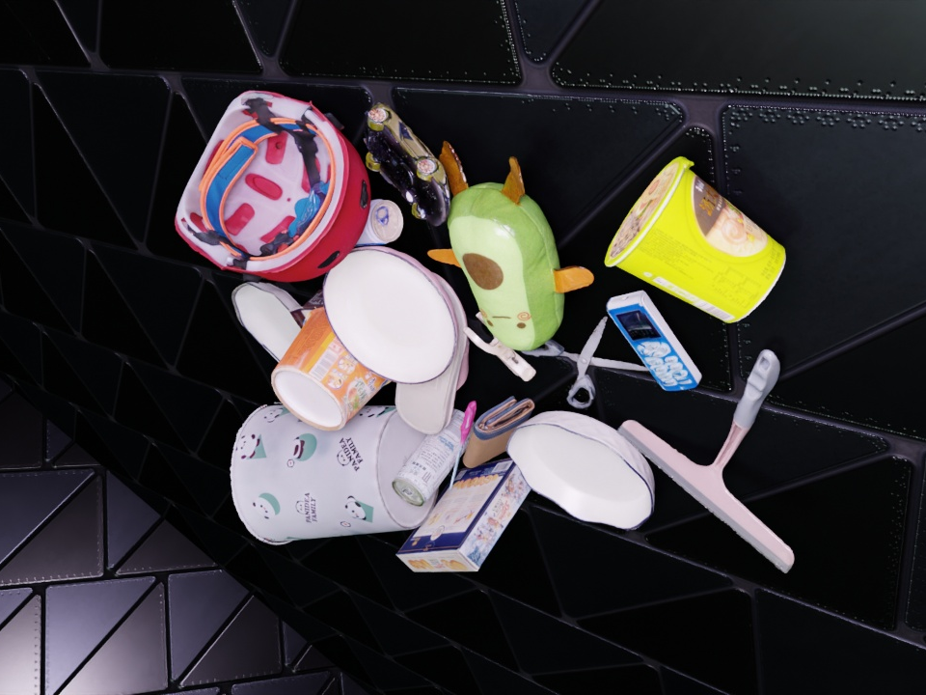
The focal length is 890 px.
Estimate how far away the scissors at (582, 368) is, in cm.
104.1
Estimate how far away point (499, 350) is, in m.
1.075
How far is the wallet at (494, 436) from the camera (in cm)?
119.7
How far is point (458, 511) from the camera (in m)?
1.283
